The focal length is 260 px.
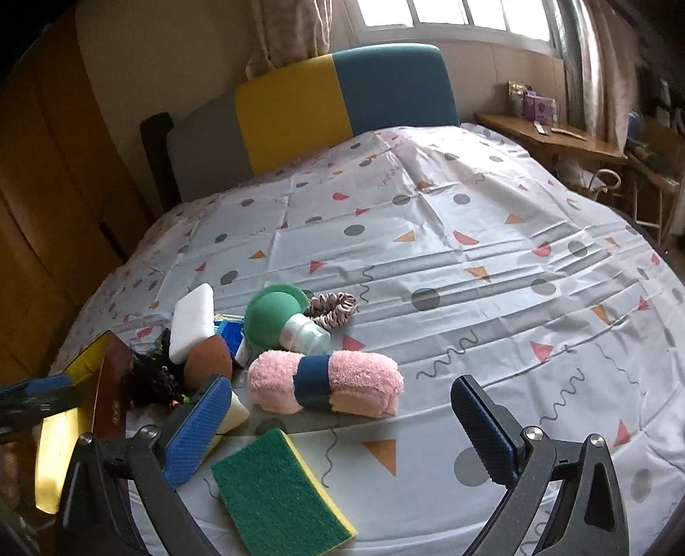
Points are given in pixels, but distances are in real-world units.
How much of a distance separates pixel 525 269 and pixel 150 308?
0.57 metres

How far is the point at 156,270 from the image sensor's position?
0.49 m

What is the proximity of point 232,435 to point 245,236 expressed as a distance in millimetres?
365

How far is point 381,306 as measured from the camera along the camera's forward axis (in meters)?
0.27

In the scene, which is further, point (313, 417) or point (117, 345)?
point (117, 345)

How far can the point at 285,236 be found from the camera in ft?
1.38

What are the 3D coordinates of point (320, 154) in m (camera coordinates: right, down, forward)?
(-0.064, -0.459, 0.744)

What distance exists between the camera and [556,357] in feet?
0.58

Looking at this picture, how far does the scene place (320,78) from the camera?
645mm

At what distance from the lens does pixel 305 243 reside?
0.39 meters

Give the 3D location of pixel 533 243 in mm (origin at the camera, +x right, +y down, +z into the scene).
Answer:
(254, -73, 273)

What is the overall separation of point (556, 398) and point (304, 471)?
209 millimetres

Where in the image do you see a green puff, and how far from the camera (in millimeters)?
(269,316), 242 millimeters

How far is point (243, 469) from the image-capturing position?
15.6cm

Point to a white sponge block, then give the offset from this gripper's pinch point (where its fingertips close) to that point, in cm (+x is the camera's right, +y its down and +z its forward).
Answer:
[192, 321], offset (-16.1, -1.2, 12.4)

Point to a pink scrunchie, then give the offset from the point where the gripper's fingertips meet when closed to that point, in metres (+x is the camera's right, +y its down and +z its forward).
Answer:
[334, 308], offset (-0.007, -0.026, 0.144)

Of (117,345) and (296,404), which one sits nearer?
(296,404)

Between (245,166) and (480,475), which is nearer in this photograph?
(480,475)

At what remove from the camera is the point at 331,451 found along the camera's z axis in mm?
182

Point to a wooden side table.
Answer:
(552, 137)

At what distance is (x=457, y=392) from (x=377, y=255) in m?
0.25

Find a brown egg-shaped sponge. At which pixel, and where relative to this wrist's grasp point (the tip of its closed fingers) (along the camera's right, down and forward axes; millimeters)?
[207,357], offset (-122, 17, 85)

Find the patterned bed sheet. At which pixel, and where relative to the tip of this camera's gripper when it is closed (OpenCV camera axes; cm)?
[471,265], offset (15.1, -7.5, 14.8)
